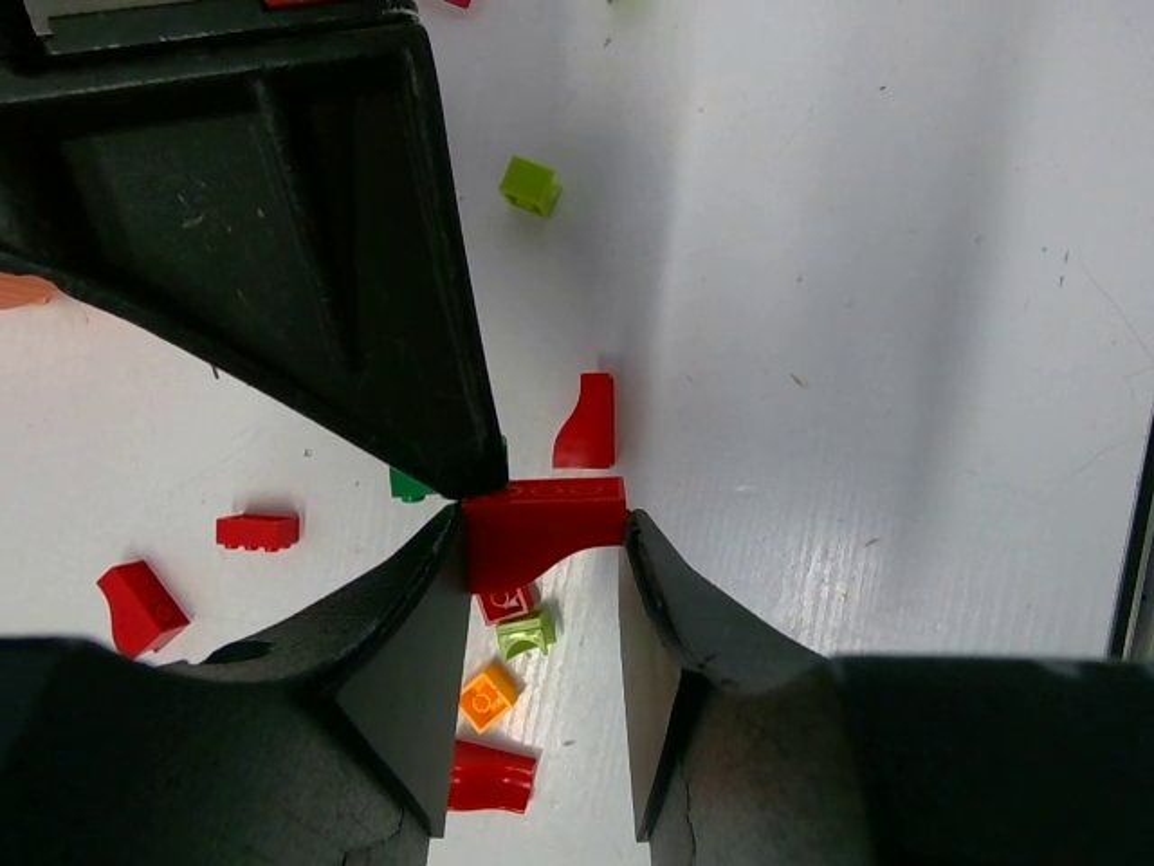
Planning a pinch grasp on the orange brick @ (491, 693): how wide is it? -> Something like 0.8 inches.
Taking depth into account, what's the distance between the red arched lego @ (531, 524) and the orange brick @ (491, 693)? -> Just about 5.2 inches.
